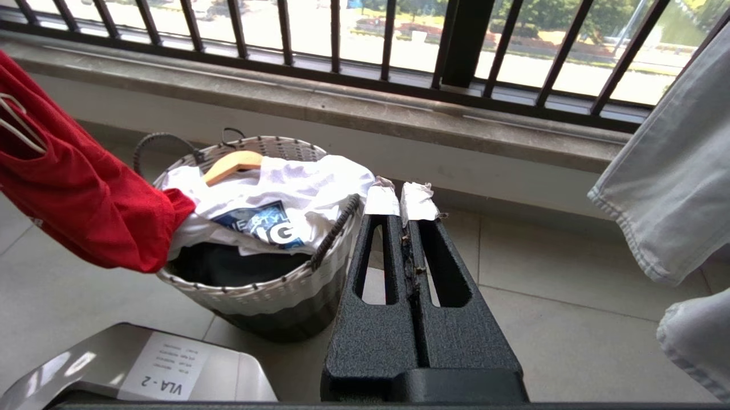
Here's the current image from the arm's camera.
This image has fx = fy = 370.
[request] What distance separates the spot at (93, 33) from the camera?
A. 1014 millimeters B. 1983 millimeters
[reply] A
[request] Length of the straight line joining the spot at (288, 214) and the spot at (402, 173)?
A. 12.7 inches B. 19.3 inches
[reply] B
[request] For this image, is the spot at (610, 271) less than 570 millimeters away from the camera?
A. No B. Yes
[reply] A
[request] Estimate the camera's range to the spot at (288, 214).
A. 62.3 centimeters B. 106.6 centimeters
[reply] A
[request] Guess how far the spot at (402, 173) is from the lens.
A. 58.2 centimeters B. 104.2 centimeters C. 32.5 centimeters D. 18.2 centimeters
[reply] B
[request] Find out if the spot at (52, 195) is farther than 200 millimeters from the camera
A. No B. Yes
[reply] B
